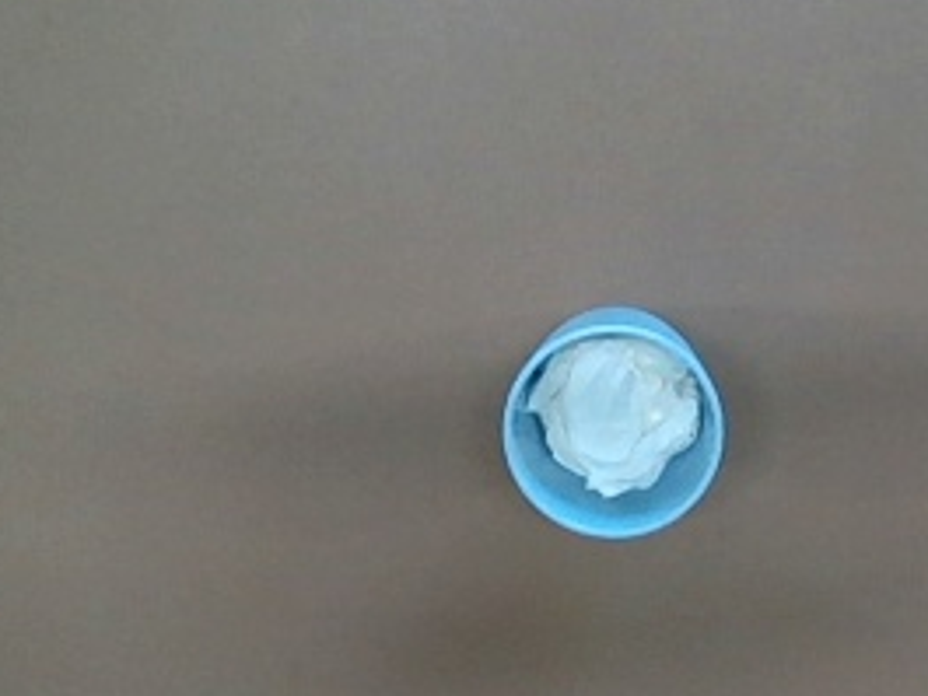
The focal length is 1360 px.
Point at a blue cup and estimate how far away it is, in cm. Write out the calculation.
Position in the image: (551, 487)
Edge pixels: (614, 309), (614, 536)
Span in the image = 536 - 309 = 227 px
Actual span ≈ 8.8 cm
Depth = focal length × actual span / span in the image = 1360 × 8.8 / 227 = 52.7 cm
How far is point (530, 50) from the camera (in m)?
0.542
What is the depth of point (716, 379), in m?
0.589
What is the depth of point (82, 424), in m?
0.586
